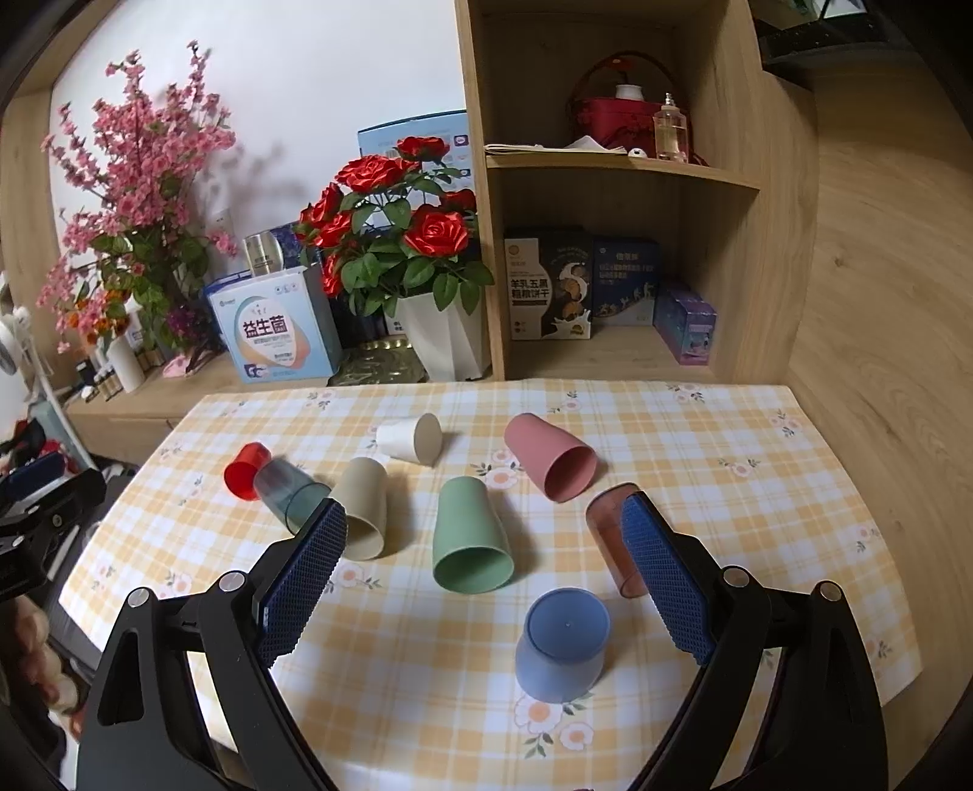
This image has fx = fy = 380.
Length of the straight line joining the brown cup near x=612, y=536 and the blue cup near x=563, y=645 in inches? 5.5 inches
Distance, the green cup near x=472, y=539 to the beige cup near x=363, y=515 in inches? 4.4 inches
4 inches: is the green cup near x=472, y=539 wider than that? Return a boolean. False
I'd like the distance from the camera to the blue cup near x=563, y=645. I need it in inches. 7.3 inches
